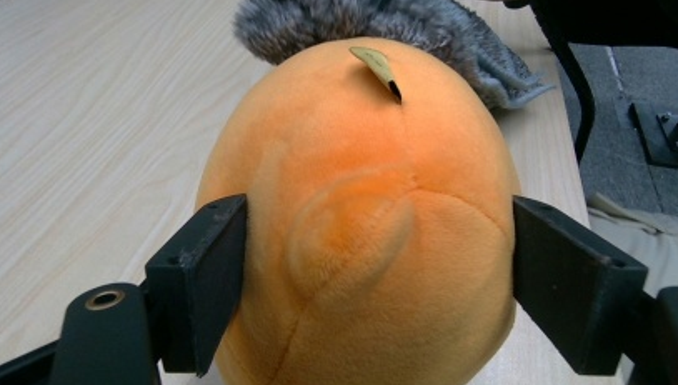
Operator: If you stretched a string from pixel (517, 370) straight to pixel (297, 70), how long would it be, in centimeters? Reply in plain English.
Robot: In the real scene, pixel (517, 370) and pixel (297, 70) are separated by 14.1 cm, point to point.
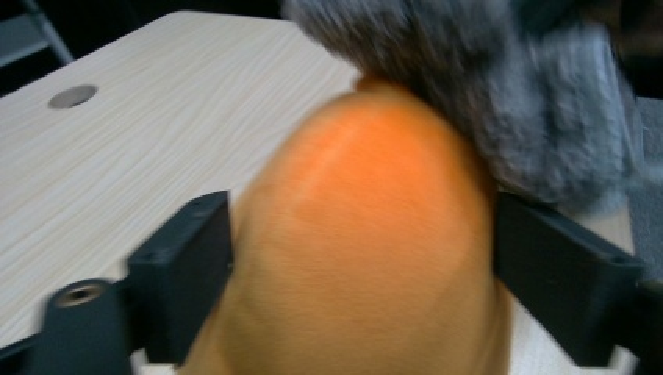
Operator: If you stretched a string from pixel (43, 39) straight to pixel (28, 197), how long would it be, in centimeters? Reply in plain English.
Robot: In the real scene, pixel (43, 39) and pixel (28, 197) are separated by 178.1 cm, point to point.
